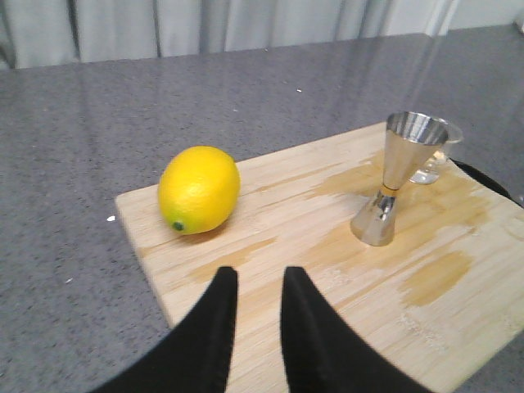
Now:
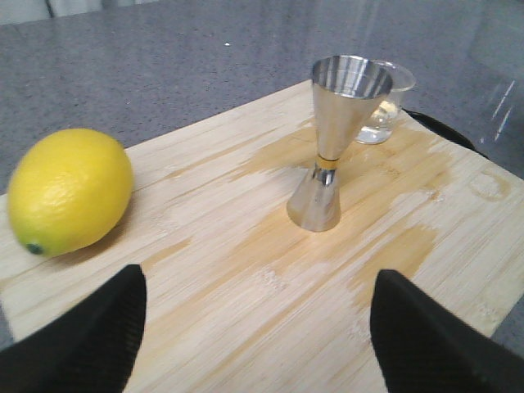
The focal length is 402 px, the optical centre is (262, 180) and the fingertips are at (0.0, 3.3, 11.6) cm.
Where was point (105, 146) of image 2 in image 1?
[226, 160]
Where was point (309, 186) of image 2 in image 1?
[371, 209]
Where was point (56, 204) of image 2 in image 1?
[198, 196]
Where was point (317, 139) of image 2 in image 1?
[383, 172]
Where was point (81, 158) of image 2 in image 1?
[213, 167]
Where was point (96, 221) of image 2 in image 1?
[219, 212]
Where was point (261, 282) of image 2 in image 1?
[330, 276]
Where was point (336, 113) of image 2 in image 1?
[402, 153]
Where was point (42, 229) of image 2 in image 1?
[186, 213]
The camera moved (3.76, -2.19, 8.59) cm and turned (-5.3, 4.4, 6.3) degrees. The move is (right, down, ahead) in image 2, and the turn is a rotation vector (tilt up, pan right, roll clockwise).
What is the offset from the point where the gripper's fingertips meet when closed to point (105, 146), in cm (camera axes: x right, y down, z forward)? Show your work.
Same point in image 1: (226, 160)
Lens distortion: small
Without the rotation = (226, 160) rotated by (5.3, -4.4, -6.3) degrees = (190, 128)
Parallax in x = 190 - 105 = 85 px
Pixels from centre = 190 - 262 = -72 px
Depth = (focal length * move right - pixels from centre * move ahead) / parallax = (402 * 3.76 - (-72) * 8.59) / 85 = (1511.52 - (-618.48)) / 85 = 2130 / 85 = 25.1 cm
Right of the camera = (x - centre x) * depth / focal length = (105 - 262) * 25.1 / 402 = -9.8 cm
Down from the camera = (y - centre y) * depth / focal length = (146 - 180) * 25.1 / 402 = -2.1 cm
From the fingertips = (right, down, depth) - fingertips = (-9.8, -2.1, 25.1) - (0.0, 3.3, 11.6) = (-9.8, -5.4, 13.5) cm
Between the fingers? no
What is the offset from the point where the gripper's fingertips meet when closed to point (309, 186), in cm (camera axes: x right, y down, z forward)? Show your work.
Same point in image 1: (371, 209)
Lens distortion: small
Without the rotation = (371, 209) rotated by (5.3, -4.4, -6.3) degrees = (339, 161)
Parallax in x = 339 - 309 = 30 px
Pixels from centre = 339 - 262 = 77 px
Depth = (focal length * move right - pixels from centre * move ahead) / parallax = (402 * 3.76 - 77 * 8.59) / 30 = (1511.52 - 661.43) / 30 = 850.09 / 30 = 28.3 cm
Right of the camera = (x - centre x) * depth / focal length = (309 - 262) * 28.3 / 402 = 3.3 cm
Down from the camera = (y - centre y) * depth / focal length = (186 - 180) * 28.3 / 402 = 0.4 cm
From the fingertips = (right, down, depth) - fingertips = (3.3, 0.4, 28.3) - (0.0, 3.3, 11.6) = (3.3, -2.9, 16.7) cm
Between the fingers? no
